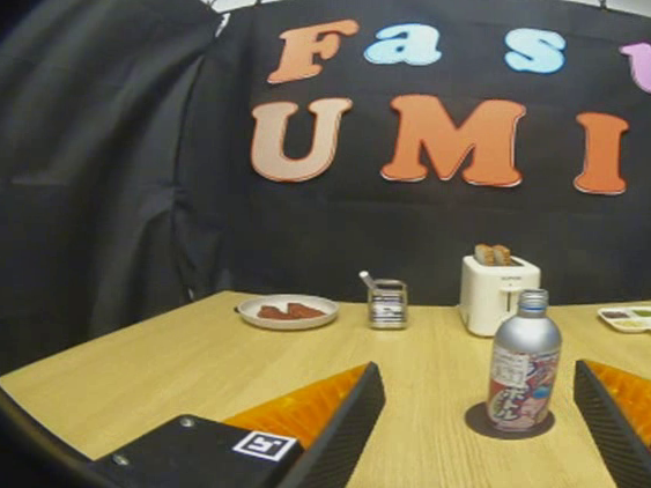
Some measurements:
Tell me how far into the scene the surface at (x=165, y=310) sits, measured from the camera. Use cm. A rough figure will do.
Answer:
Its depth is about 105 centimetres.
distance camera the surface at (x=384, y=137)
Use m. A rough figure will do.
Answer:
0.86 metres, roughly.
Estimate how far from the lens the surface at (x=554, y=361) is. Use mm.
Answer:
Looks like 256 millimetres.
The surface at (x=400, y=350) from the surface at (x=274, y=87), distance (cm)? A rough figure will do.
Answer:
Close to 82 centimetres.
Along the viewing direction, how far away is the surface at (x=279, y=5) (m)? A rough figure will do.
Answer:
About 0.94 metres.
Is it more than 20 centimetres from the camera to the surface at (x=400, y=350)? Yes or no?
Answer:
yes
